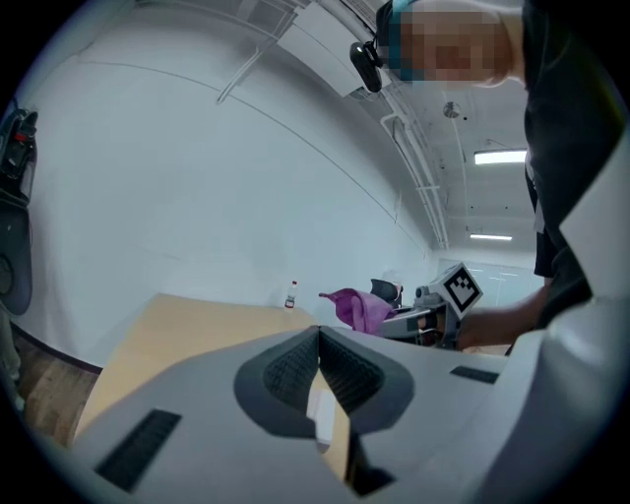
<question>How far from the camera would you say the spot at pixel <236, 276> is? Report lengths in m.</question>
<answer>approx. 0.895 m</answer>
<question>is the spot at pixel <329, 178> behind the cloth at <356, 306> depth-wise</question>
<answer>yep</answer>
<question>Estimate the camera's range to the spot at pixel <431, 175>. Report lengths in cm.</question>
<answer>approx. 167.4 cm</answer>
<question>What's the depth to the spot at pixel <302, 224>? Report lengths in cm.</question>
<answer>approx. 117.7 cm</answer>
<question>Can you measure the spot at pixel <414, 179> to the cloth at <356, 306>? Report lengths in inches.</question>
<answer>approx. 97.5 in</answer>
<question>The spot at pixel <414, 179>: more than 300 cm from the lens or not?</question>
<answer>nope</answer>
